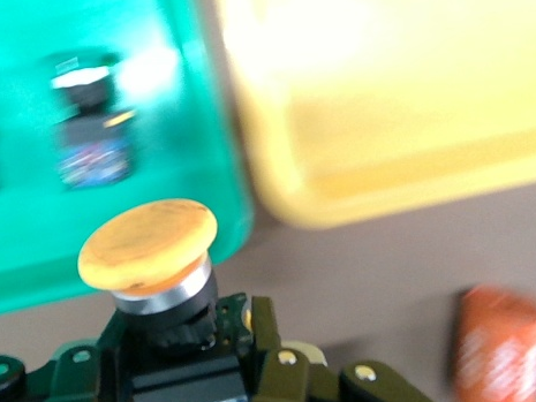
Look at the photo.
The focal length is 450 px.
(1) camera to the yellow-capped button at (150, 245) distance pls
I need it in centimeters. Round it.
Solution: About 12 cm from the camera.
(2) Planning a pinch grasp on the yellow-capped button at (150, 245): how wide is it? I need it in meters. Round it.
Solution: I'd say 0.04 m.
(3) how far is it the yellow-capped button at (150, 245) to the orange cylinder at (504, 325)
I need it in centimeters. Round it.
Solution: Roughly 26 cm in a straight line.
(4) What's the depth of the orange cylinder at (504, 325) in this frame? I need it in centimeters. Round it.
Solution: The camera is 27 cm from the orange cylinder at (504, 325).
